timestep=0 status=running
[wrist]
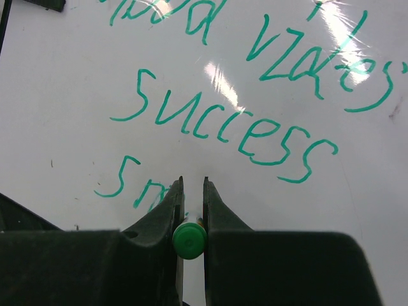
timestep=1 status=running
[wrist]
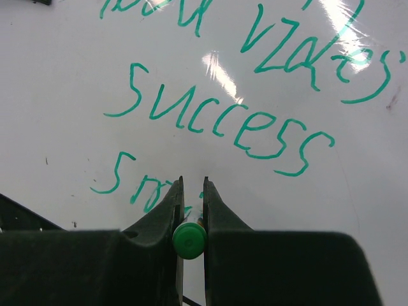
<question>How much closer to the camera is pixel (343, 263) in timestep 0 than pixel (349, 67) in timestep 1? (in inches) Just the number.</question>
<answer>5.0</answer>
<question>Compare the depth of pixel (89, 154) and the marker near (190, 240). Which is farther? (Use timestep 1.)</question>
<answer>pixel (89, 154)</answer>
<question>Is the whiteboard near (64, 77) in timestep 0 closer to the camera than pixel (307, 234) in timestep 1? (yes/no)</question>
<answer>No.</answer>
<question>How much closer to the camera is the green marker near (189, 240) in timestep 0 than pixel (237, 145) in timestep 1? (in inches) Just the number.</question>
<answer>4.5</answer>
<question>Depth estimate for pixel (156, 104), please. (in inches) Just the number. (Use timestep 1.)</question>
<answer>7.5</answer>
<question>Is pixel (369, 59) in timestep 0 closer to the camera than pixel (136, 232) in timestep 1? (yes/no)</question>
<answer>No.</answer>
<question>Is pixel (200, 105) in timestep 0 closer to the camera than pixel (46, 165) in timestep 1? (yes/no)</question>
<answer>Yes.</answer>
